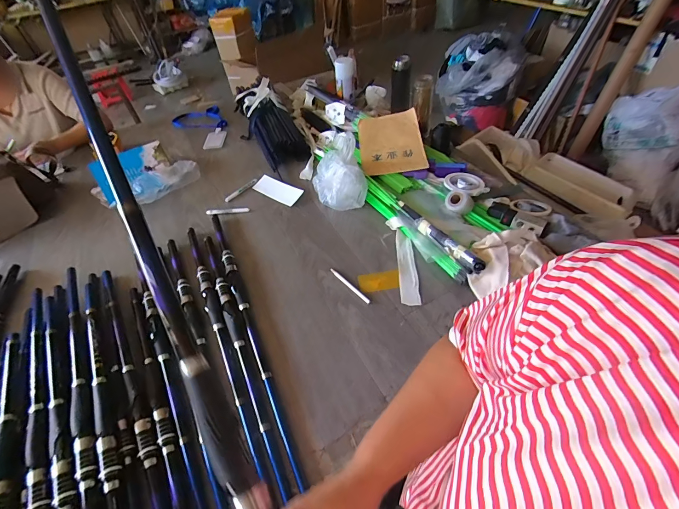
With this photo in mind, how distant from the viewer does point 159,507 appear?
0.492 meters

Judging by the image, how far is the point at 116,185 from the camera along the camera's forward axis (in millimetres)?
342

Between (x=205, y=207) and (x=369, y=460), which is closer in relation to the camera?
(x=369, y=460)

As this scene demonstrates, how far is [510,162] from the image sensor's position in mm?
1374

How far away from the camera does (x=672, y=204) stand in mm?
1866

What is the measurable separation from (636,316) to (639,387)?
39 millimetres

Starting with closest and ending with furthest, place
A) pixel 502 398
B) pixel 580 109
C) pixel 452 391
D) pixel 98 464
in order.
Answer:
pixel 502 398 → pixel 452 391 → pixel 98 464 → pixel 580 109

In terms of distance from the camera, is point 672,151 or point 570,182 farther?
point 672,151

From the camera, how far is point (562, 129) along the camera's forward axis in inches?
89.40

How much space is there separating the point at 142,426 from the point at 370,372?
38.7 centimetres

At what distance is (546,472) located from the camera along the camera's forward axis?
0.635ft

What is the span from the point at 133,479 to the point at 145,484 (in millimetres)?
19

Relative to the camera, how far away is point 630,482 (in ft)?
0.541

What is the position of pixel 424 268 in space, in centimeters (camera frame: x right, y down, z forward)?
(19.1, 3.2, 76.4)

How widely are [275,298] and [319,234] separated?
0.224m

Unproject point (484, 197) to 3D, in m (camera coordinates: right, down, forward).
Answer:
(0.375, -0.147, 0.880)

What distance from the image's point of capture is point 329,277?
2.525 feet

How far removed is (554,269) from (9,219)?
129.1 cm

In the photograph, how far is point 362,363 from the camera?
62.8cm

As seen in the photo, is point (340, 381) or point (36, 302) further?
point (36, 302)

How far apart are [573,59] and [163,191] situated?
2.569 meters

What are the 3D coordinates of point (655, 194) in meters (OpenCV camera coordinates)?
(1.759, -0.336, 1.892)

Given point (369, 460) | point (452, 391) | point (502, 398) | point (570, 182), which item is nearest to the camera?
point (502, 398)
